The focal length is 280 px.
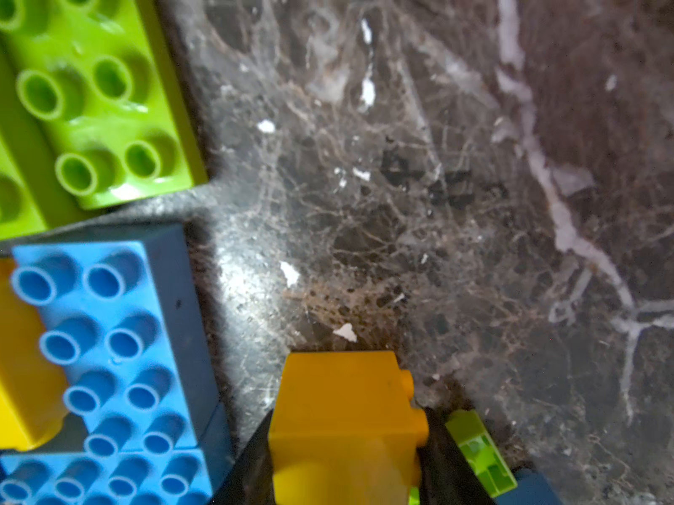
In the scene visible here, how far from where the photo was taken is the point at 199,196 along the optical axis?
0.09m

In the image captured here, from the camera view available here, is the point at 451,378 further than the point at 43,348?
Yes

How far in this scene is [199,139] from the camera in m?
0.08

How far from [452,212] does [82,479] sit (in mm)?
139

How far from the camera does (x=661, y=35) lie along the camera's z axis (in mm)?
73

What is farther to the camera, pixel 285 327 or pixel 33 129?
pixel 285 327

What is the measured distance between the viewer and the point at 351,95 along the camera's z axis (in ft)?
0.26

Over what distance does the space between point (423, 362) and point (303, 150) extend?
0.264ft

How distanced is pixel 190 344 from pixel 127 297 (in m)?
0.02

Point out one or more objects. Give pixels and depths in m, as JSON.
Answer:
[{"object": "square yellow brick", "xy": [346, 410], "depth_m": 0.078}, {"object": "wide blue brick", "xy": [121, 333], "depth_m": 0.076}]

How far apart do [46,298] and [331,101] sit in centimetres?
8.5

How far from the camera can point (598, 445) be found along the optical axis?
0.12 metres

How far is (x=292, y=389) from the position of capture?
85 mm

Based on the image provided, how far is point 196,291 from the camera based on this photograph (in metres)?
0.10

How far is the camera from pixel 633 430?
113 mm

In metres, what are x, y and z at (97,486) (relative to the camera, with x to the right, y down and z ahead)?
(-0.081, 0.074, 0.096)

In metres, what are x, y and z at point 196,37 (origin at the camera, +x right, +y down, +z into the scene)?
(-0.035, -0.051, 0.074)

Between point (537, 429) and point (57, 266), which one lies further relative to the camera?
point (537, 429)
